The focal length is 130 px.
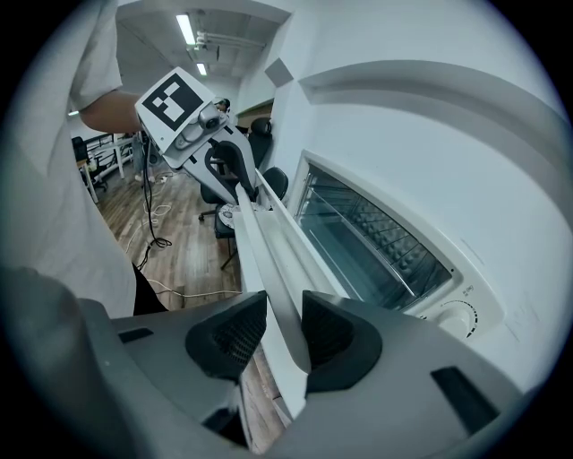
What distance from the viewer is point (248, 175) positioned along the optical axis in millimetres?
198

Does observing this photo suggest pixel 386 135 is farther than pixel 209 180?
Yes

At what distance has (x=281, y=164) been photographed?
3.467 feet

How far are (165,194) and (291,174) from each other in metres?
2.060

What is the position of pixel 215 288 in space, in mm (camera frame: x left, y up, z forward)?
(547, -484, 937)

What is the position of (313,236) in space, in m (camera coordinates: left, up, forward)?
(-0.076, -0.026, 0.355)

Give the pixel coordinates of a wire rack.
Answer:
(394, 238)

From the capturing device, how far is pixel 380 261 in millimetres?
329

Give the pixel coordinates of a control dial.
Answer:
(463, 316)

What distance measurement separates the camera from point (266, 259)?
0.420 feet

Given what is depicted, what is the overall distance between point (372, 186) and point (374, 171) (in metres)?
0.520

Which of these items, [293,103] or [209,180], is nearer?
[209,180]

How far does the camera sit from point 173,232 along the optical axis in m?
1.220

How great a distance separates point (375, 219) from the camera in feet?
1.264

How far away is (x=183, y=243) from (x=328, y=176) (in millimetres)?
1434

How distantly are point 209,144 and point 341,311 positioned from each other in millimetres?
224

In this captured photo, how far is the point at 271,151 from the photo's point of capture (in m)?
1.104

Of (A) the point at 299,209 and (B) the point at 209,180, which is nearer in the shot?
(B) the point at 209,180

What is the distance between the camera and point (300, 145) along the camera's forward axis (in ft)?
3.365
